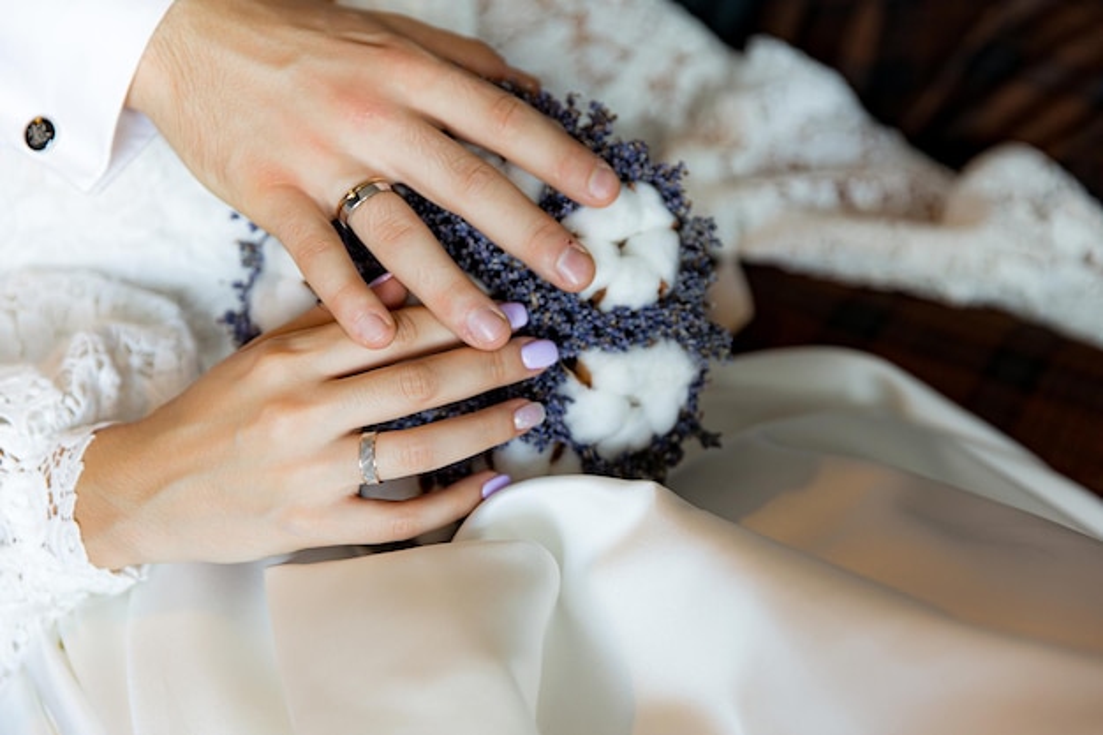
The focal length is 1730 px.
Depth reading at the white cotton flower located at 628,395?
roughly 645 mm
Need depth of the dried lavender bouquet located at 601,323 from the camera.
roughly 633 mm
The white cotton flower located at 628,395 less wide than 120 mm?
yep
